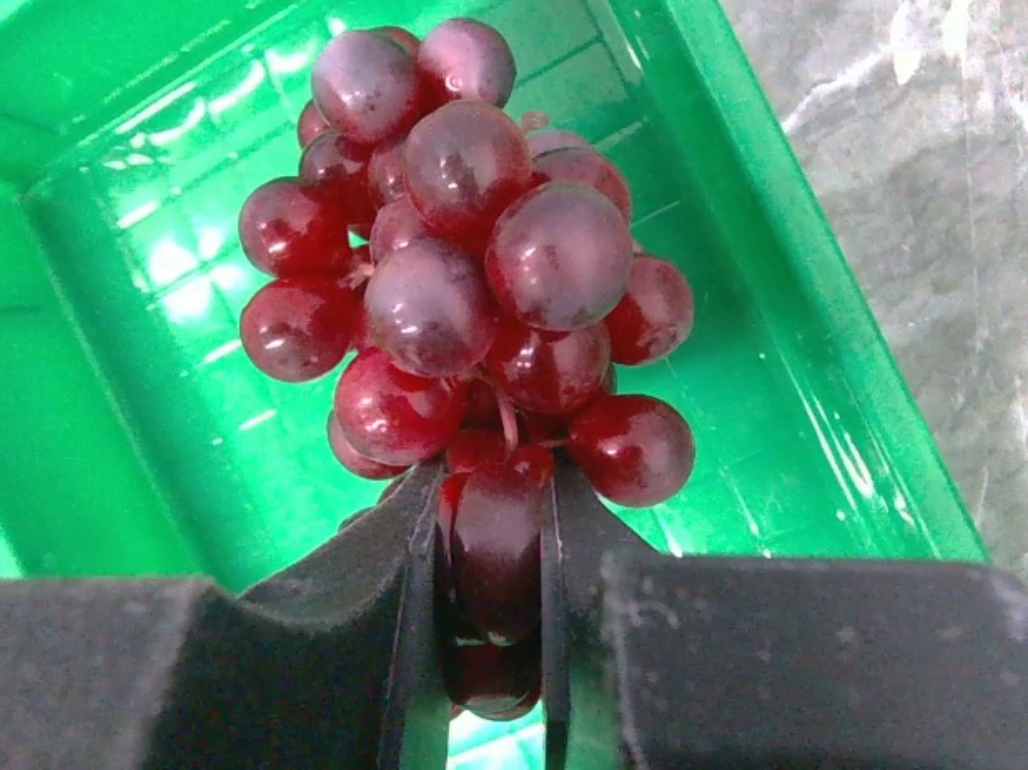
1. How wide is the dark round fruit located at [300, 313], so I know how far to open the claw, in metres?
0.020 metres
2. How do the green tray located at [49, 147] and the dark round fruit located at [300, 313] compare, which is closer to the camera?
the dark round fruit
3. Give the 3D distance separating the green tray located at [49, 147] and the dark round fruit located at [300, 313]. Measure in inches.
7.2 inches
